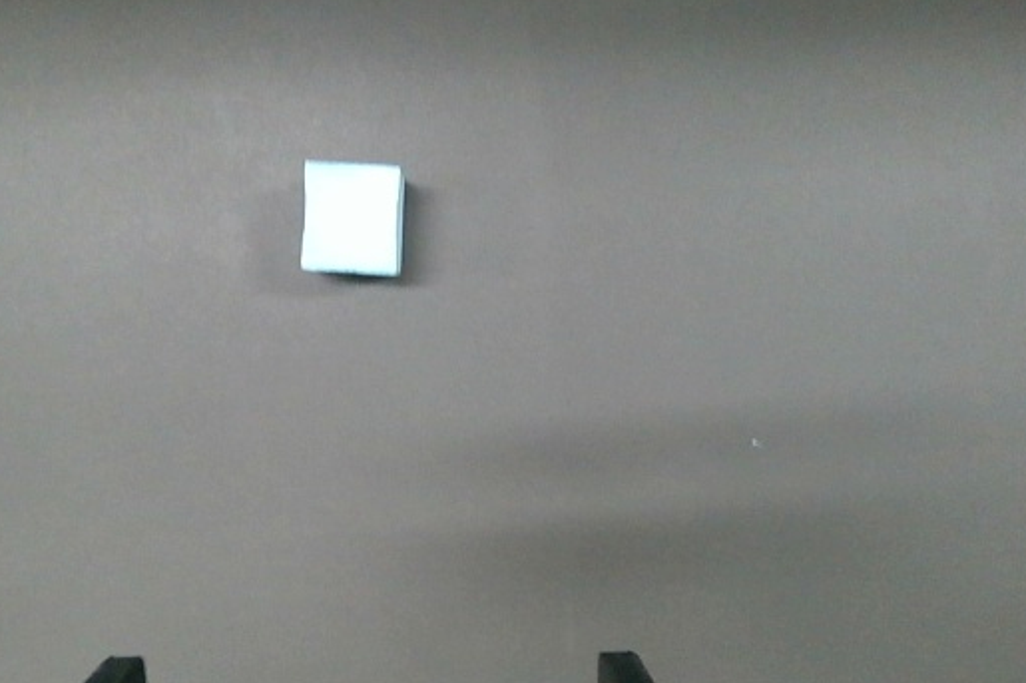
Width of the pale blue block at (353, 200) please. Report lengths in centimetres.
~5.7 centimetres
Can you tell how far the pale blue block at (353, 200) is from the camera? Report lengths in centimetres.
~46.1 centimetres
